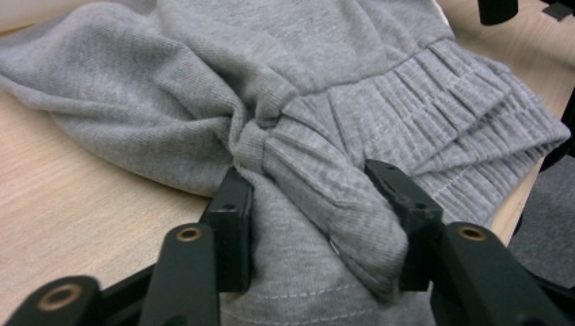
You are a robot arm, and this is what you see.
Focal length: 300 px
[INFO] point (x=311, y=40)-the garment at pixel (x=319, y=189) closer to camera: the garment at pixel (x=319, y=189)
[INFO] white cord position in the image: no white cord in this image
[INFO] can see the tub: NO
